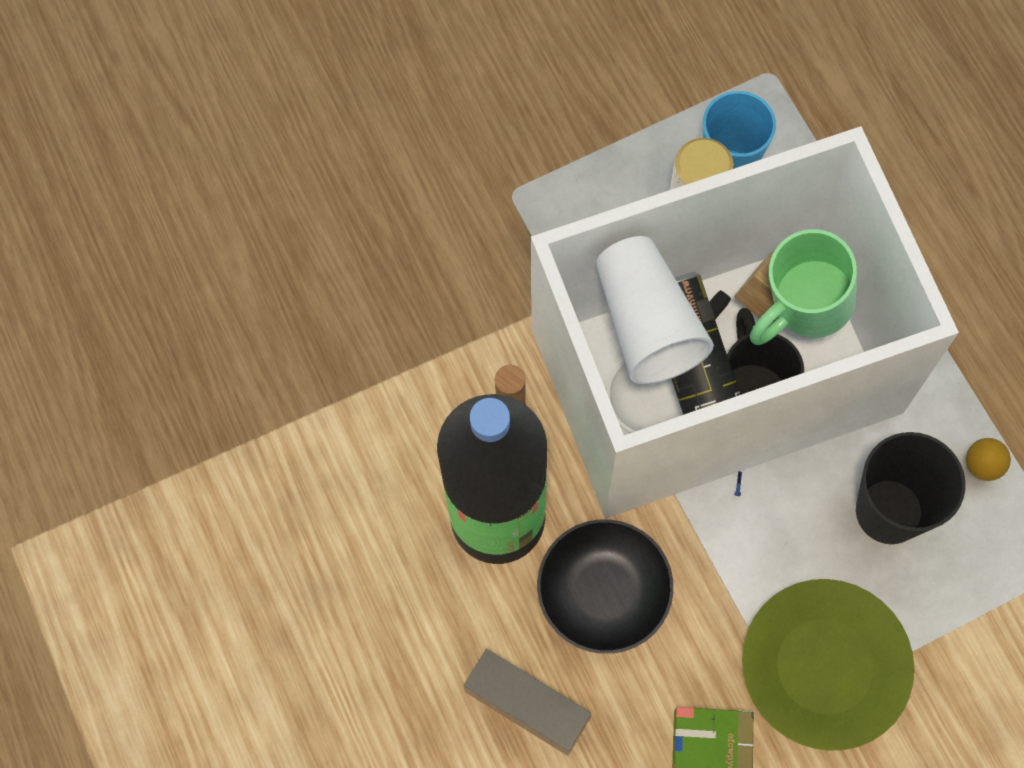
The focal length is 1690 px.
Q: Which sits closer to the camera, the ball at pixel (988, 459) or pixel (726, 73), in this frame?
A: the ball at pixel (988, 459)
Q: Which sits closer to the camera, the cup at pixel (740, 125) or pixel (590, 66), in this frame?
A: the cup at pixel (740, 125)
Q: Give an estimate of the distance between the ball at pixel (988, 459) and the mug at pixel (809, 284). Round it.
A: about 0.2 meters
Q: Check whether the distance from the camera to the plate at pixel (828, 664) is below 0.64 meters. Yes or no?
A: no
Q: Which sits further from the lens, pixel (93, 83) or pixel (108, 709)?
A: pixel (93, 83)
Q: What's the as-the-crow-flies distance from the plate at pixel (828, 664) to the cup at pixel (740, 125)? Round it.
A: about 0.5 meters
